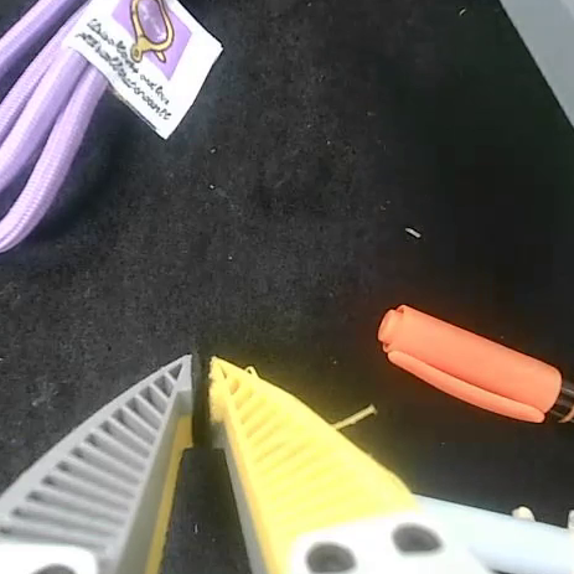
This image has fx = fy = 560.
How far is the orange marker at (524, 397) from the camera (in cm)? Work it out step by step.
True size ≈ 1.4 cm
Endpoints: (516, 418), (540, 360)
Size in pixels = sqrt((540 - 516)^2 + (418 - 360)^2) = 63 px
Distance from the camera = focal length * true size / size in pixels = 560 * 1.4 / 63 = 12.4 cm
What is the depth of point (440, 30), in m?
0.14
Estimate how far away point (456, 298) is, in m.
0.14
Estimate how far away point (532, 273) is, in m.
0.14
